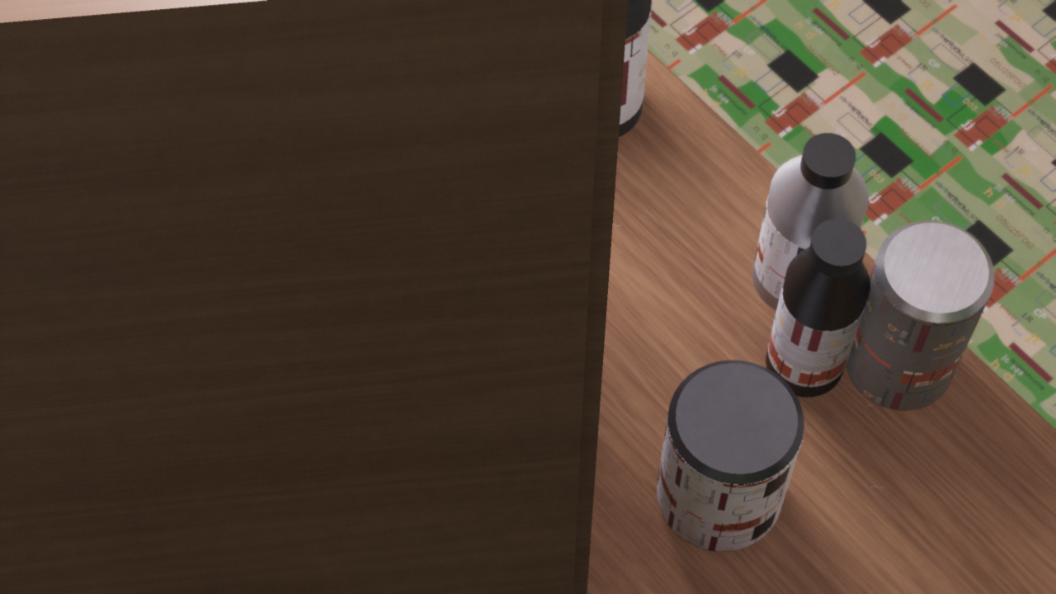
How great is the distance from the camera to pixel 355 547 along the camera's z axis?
80.4 centimetres

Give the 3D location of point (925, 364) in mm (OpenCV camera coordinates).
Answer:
(229, 39, 1038)

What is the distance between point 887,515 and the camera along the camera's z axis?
3.497 feet

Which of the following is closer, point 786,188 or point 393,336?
point 393,336

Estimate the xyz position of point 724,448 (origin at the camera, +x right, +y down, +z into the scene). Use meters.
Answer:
(0.105, 0.081, 0.967)

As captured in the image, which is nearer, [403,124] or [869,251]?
[403,124]

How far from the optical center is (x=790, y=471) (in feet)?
3.248

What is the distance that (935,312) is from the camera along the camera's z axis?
0.993m

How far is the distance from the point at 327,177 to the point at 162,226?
0.184ft

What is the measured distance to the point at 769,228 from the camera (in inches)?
42.24

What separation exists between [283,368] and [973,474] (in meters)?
0.565

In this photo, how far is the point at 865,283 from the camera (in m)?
1.012

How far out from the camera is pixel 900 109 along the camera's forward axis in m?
2.297

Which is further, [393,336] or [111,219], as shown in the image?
[393,336]

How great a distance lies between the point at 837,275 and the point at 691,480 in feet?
0.453

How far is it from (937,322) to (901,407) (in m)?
0.109

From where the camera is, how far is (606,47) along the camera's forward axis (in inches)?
19.78
